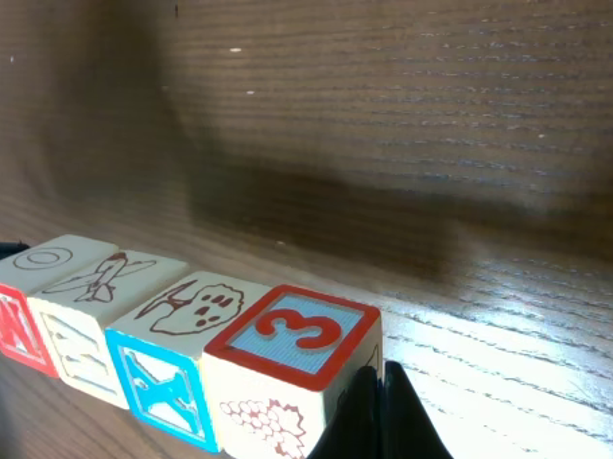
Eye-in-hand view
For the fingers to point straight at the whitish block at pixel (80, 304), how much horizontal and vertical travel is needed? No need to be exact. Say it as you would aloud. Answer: left: seven centimetres, up: one centimetre
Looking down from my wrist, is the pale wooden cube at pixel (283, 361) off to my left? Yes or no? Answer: yes
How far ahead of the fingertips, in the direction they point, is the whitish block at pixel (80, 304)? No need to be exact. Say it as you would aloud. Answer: two centimetres
